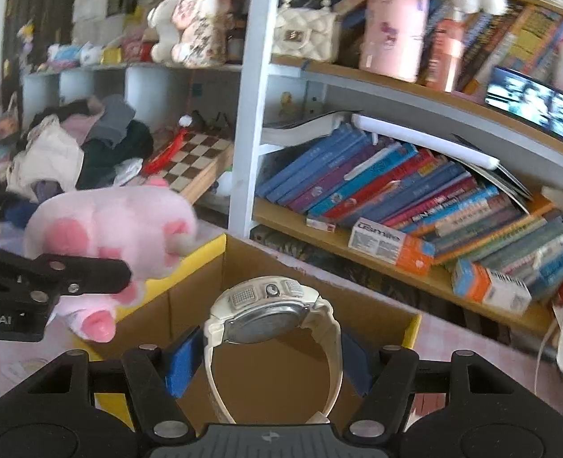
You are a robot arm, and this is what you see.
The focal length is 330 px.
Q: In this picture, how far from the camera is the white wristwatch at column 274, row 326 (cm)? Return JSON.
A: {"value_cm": 13.3}
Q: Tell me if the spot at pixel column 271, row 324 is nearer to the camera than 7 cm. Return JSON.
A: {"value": false}
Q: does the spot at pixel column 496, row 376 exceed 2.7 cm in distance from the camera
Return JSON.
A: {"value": true}
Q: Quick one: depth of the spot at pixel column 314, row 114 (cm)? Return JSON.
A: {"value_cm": 74.8}
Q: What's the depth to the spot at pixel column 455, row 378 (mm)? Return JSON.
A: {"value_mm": 70}
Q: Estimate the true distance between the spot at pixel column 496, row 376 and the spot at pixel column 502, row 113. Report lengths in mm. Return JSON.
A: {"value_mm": 446}
